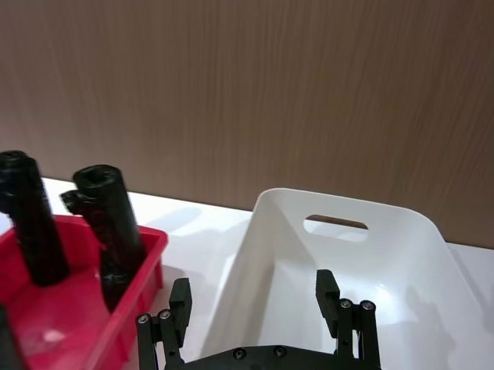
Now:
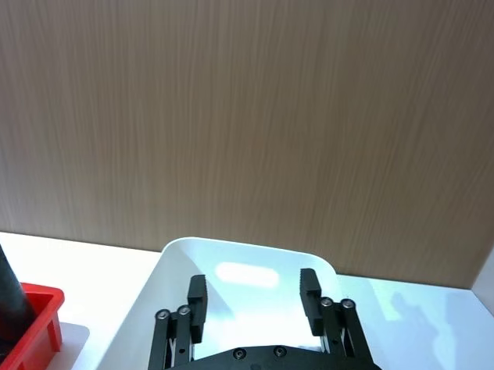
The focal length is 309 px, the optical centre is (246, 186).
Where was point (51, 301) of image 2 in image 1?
[158, 241]
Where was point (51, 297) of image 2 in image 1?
[158, 237]
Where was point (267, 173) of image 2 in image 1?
[353, 128]
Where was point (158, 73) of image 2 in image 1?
[247, 25]
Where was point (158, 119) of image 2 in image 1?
[244, 73]
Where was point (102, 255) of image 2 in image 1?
[185, 210]
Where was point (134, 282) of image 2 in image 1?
[218, 234]
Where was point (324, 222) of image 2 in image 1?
[411, 181]
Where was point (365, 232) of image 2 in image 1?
[456, 192]
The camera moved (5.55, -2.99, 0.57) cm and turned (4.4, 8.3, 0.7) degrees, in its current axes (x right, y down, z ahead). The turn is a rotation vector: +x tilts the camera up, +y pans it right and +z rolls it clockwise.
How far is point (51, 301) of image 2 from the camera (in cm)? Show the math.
Same point in image 1: (158, 241)
Lens distortion: small
Without the rotation = (158, 241) rotated by (-4.4, -8.3, -0.7) degrees = (106, 271)
Parallax in x = 106 - 51 = 55 px
Pixels from centre = 106 - 246 = -140 px
Depth = (focal length * move right - pixels from centre * move ahead) / parallax = (309 * 5.55 - (-140) * 0.57) / 55 = (1714.95 - (-79.8)) / 55 = 1794.75 / 55 = 32.6 cm
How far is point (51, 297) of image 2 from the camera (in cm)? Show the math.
Same point in image 1: (158, 237)
Lens distortion: small
Without the rotation = (158, 237) rotated by (-4.4, -8.3, -0.7) degrees = (106, 267)
Parallax in x = 106 - 51 = 55 px
Pixels from centre = 106 - 246 = -140 px
Depth = (focal length * move right - pixels from centre * move ahead) / parallax = (309 * 5.55 - (-140) * 0.57) / 55 = (1714.95 - (-79.8)) / 55 = 1794.75 / 55 = 32.6 cm
